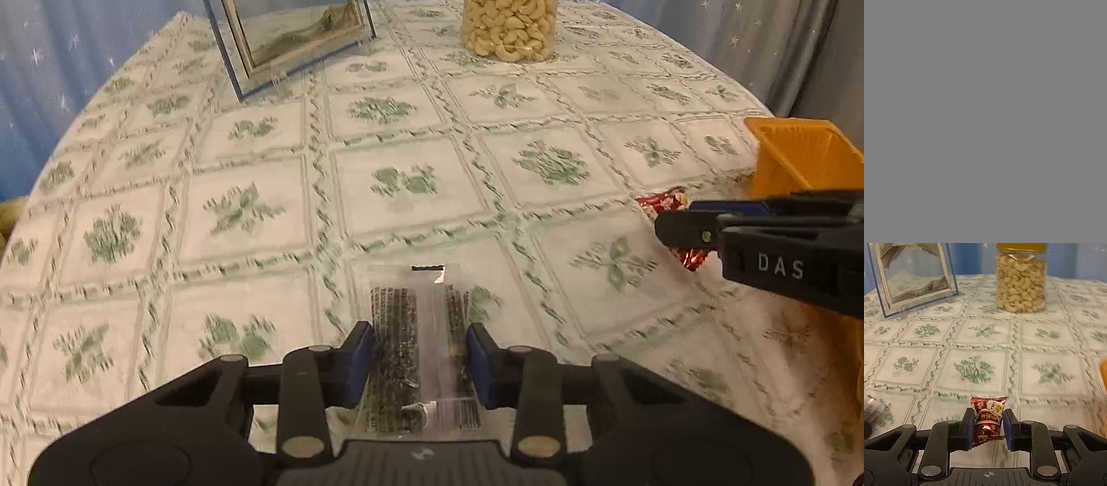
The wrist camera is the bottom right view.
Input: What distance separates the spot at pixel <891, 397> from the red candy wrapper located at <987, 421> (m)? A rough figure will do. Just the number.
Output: 0.15
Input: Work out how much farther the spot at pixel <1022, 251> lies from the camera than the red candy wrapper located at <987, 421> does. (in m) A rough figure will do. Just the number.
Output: 0.16
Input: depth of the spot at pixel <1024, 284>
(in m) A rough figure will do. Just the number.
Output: 0.33
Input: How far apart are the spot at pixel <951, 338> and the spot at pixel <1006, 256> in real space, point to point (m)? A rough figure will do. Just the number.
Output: 0.17
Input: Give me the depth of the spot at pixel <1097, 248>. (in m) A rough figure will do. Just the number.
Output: 0.48
